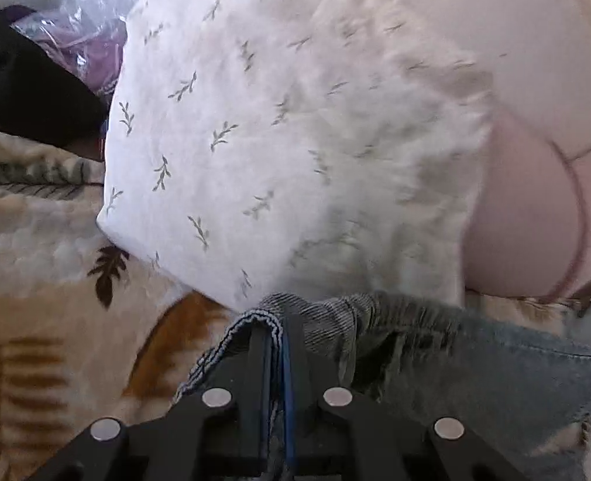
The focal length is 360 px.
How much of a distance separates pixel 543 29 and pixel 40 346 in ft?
2.795

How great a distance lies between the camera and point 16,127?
0.242m

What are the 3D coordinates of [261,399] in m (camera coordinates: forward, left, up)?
(0.083, 0.008, -0.039)

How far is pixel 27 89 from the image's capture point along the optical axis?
239 millimetres

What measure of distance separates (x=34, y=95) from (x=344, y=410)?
1.121ft

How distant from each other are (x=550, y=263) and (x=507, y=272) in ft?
0.406

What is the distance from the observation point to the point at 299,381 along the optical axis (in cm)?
8.6

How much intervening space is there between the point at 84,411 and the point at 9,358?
2.89 inches

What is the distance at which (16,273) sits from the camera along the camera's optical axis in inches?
9.19

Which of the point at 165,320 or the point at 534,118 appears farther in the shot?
the point at 534,118

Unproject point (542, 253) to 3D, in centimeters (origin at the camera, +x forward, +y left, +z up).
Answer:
(51.8, -42.9, -2.6)

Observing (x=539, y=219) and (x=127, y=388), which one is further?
(x=539, y=219)

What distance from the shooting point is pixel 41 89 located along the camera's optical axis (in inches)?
9.61

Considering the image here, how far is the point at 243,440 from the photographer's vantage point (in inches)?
2.78

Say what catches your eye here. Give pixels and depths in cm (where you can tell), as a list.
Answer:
- white leaf-print pillow [291,121]
- faded blue jeans [485,367]
- plastic bag [88,21]: 33.0 cm

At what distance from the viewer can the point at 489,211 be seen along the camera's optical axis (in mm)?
442

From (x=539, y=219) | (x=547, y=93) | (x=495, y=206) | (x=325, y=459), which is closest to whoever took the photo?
(x=325, y=459)

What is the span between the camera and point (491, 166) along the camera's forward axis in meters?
0.434
